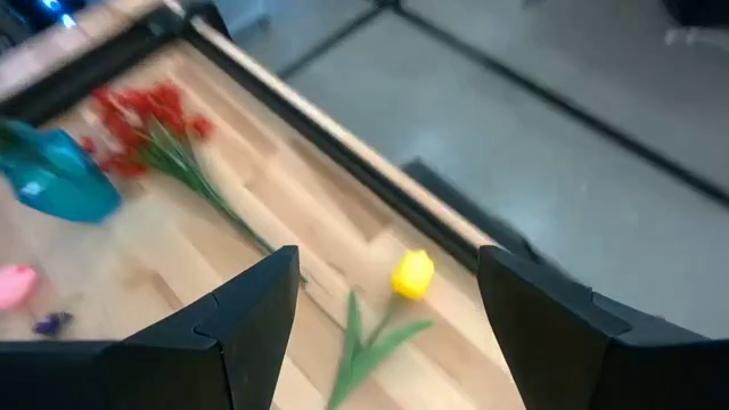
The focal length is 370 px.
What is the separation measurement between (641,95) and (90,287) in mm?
1882

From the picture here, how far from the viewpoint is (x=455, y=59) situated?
1.65 metres

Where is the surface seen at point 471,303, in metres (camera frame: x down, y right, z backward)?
(0.101, 0.107, -0.361)

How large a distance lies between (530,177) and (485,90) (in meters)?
0.44

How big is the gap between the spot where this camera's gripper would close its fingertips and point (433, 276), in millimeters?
281

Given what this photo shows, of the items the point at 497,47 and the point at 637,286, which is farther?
the point at 497,47

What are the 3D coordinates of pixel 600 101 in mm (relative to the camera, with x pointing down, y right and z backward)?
(-401, 971, -1489)

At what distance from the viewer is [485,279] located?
10.1 cm

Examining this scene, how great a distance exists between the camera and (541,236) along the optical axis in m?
1.25

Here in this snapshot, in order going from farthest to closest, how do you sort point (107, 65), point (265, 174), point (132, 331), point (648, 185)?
point (648, 185) > point (107, 65) > point (265, 174) > point (132, 331)

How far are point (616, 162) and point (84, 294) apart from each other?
1593 millimetres

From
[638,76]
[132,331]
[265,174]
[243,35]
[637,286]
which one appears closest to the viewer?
[132,331]

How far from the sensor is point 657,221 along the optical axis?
48.99 inches

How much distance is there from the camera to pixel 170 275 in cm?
39.9

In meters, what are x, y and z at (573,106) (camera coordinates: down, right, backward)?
(-0.381, 0.858, -1.488)

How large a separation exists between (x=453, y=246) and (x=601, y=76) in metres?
1.59

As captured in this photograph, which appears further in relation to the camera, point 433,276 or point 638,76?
point 638,76

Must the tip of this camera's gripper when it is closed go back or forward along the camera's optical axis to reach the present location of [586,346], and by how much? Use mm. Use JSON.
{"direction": "back", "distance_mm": 46}

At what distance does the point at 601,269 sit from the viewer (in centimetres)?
118.4

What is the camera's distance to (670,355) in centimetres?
4.9

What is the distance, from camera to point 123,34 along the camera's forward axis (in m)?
0.56

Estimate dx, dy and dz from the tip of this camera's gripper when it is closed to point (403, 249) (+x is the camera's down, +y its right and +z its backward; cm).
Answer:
(3.4, 3.4, -28.2)

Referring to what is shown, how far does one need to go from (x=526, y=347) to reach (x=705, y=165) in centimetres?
174.5

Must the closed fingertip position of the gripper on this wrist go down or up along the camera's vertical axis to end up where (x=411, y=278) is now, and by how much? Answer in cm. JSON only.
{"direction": "down", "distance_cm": 5.4}

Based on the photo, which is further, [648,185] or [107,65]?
[648,185]

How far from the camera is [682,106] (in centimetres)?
145.1

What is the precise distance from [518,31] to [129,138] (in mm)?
1765
